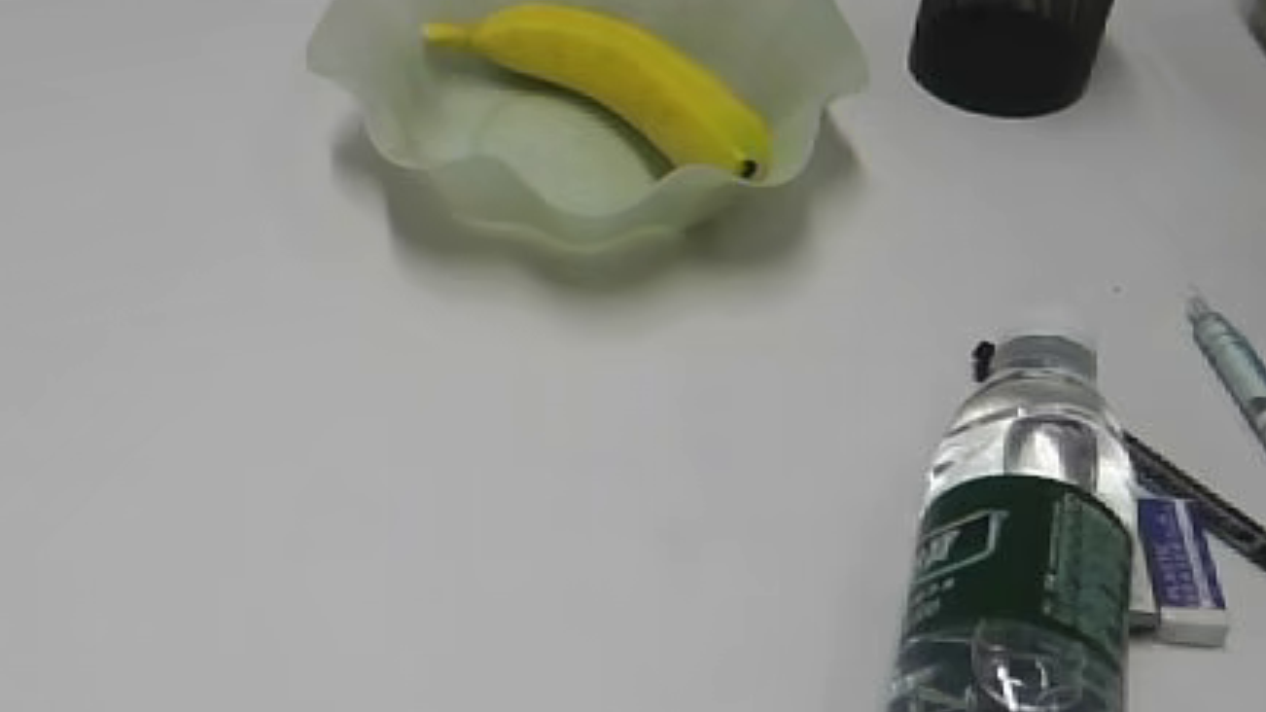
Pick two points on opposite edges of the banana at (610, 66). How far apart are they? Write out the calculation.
Physical size ≈ 3.4 cm
Edge pixels: (593, 101), (631, 25)
Size in the image = √((631 − 593)² + (101 − 25)²) = 85 px
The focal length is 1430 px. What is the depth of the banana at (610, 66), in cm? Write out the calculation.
Distance from the camera = focal length × physical size ÷ size in the image = 1430 × 3.4 ÷ 85 = 57.2 cm
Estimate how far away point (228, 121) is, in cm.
60.9
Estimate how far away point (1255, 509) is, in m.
0.469
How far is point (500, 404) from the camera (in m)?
0.498
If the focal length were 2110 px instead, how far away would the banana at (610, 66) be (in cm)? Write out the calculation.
Distance from the camera = focal length × physical size ÷ size in the image = 2110 × 3.4 ÷ 85 = 84.4 cm
